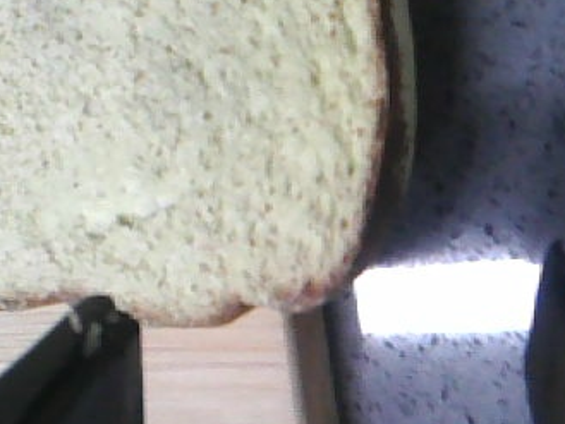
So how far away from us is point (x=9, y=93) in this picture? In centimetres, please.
23.2 cm

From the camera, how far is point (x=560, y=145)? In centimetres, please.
18.1 cm

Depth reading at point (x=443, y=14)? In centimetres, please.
19.3 cm

